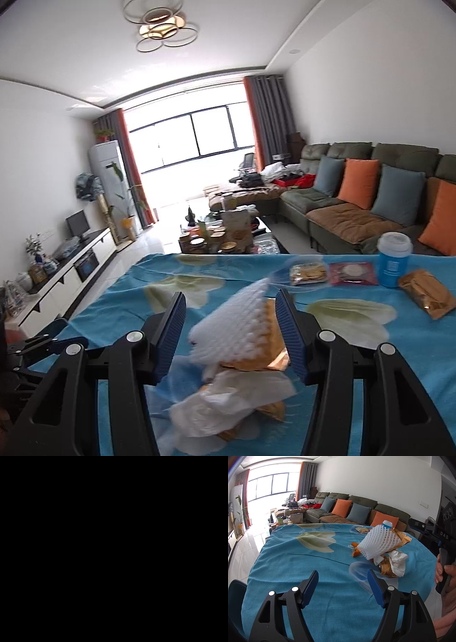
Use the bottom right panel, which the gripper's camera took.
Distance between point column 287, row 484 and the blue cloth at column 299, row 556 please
About 5.16 m

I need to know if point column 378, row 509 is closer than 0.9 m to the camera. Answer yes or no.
No

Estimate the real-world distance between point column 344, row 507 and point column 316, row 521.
About 0.66 m

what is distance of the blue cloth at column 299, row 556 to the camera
About 0.21 m

